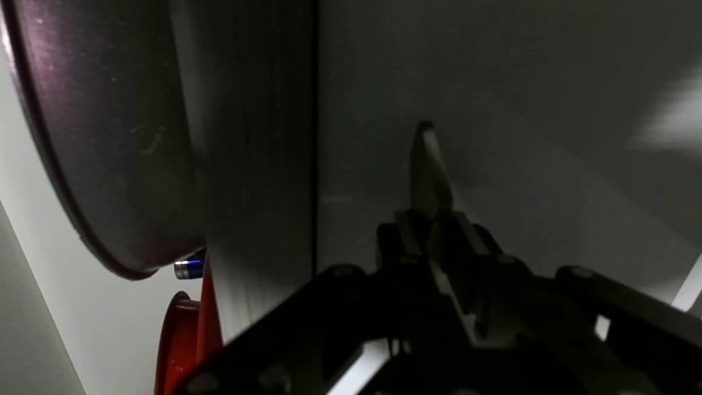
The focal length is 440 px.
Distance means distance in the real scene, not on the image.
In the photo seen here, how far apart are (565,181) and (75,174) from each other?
19.8 cm

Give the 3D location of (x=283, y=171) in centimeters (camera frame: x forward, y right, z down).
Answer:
(15.5, -2.4, -0.9)

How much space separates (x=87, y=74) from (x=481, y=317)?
16.0cm

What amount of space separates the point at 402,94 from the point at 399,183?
0.035 meters

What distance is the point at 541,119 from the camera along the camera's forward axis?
0.166 metres

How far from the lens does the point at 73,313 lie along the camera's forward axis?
88.4 cm

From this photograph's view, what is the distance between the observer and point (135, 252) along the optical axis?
0.716 ft

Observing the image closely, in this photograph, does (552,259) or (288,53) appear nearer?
(288,53)

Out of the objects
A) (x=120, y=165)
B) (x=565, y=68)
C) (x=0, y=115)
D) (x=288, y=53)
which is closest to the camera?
(x=288, y=53)

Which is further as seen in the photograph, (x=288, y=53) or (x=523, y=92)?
(x=523, y=92)

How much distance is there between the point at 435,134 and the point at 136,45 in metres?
0.114

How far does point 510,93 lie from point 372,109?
0.167ft

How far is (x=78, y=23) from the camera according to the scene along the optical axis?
15.0 centimetres

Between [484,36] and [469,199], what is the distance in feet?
0.208

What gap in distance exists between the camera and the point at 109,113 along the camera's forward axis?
0.169 meters

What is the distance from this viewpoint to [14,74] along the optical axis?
0.149 meters

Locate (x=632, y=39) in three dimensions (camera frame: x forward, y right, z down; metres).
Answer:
(0.151, 0.097, -0.054)

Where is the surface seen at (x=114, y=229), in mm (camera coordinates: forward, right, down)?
(200, -108, 14)

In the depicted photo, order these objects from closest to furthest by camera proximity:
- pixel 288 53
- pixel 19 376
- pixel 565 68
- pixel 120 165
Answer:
pixel 288 53 < pixel 565 68 < pixel 120 165 < pixel 19 376

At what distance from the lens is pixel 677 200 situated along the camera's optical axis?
195 millimetres

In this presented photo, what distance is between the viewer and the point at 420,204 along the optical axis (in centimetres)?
16.3

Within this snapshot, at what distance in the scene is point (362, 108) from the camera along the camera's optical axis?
0.150 metres

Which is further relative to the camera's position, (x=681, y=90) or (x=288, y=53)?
(x=681, y=90)
